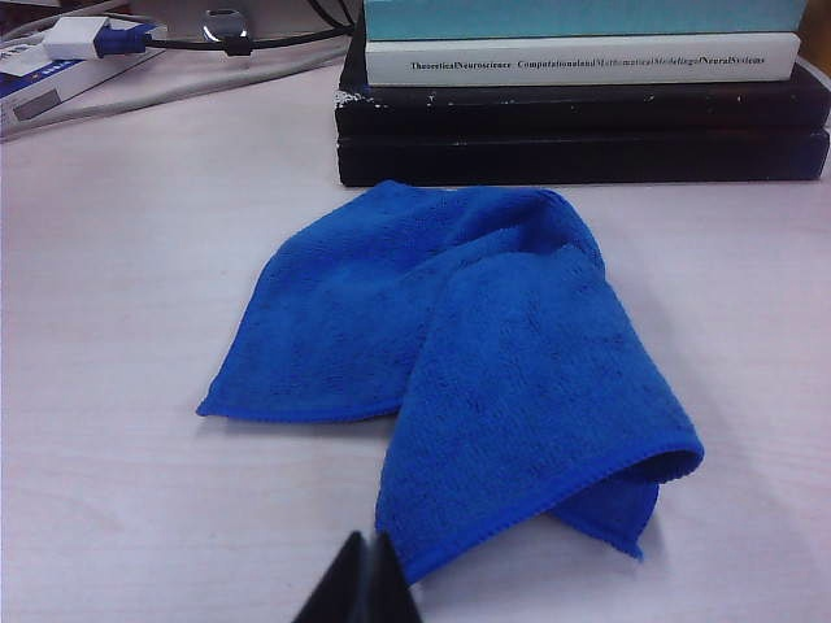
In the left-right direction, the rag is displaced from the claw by 3 centimetres right.
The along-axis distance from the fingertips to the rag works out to 10 centimetres.
